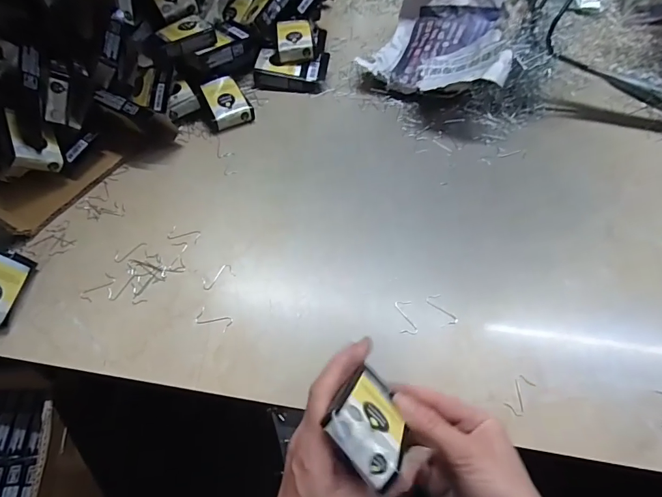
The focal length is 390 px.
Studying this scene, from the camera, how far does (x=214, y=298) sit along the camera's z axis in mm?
388

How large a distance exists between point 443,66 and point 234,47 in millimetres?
272

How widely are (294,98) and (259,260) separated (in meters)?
0.26

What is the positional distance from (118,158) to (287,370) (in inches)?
13.24

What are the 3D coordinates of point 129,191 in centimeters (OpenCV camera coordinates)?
(-24.1, -6.7, 45.4)

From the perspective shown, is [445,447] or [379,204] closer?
[445,447]

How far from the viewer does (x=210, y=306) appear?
0.38 m

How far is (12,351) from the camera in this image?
349 mm

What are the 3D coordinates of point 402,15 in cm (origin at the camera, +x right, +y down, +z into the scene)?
(10.4, -34.4, 60.3)

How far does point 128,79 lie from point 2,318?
29.7cm

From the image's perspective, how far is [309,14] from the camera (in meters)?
0.59

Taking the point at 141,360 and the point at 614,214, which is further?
the point at 614,214

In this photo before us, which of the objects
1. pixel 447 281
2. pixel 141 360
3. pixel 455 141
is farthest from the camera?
pixel 455 141

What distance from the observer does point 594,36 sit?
63.6cm

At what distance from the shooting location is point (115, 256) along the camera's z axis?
1.330 feet

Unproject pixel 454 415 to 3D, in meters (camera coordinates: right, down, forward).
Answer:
(0.091, 0.125, 0.291)

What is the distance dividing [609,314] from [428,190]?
21.7 centimetres

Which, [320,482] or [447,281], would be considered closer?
[320,482]

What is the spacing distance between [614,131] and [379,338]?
0.42 m

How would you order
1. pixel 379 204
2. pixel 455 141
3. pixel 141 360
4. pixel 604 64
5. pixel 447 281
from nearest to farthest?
1. pixel 141 360
2. pixel 447 281
3. pixel 379 204
4. pixel 455 141
5. pixel 604 64

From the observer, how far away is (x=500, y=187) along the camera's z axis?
1.556 feet

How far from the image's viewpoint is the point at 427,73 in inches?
20.54

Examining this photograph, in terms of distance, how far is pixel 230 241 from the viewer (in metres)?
0.42
